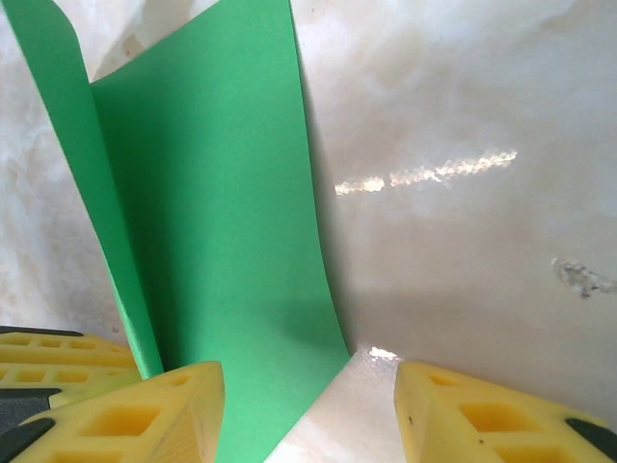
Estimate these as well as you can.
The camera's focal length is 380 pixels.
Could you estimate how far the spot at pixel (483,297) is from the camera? 8 centimetres.
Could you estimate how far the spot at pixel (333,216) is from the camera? 10 centimetres.
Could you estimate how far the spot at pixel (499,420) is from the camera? 7 centimetres.
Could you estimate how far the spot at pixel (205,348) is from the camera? 14 centimetres.
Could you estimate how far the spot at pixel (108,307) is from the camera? 17 centimetres.
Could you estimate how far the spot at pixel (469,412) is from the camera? 7 centimetres.
